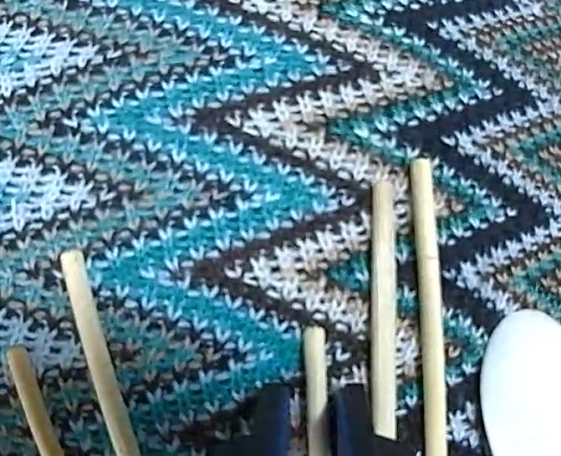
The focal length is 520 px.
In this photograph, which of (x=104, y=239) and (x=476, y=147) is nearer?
(x=104, y=239)

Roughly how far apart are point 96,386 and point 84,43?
0.09 m

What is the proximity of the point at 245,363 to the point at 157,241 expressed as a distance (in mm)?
37

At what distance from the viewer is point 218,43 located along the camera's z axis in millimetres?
136

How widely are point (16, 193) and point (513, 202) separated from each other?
141 mm

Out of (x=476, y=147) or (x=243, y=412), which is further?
(x=476, y=147)

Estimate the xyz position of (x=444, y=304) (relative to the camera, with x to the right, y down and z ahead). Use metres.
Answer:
(0.045, 0.021, 0.135)

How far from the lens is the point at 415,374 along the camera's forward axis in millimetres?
129

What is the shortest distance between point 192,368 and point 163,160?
5.2 cm

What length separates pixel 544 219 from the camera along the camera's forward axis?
148mm

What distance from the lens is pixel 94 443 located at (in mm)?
111

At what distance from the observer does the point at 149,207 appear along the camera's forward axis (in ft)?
0.41

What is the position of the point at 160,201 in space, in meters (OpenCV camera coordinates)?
(-0.030, -0.007, 0.125)

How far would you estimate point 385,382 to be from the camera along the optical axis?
0.13m

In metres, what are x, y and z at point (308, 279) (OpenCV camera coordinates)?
(0.007, 0.013, 0.129)

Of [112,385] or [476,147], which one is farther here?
[476,147]

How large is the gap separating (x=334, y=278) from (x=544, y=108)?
0.10 m

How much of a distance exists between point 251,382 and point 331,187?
2.13 inches

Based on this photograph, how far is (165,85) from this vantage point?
0.13m

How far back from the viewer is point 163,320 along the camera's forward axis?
120 mm

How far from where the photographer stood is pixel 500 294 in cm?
13.9
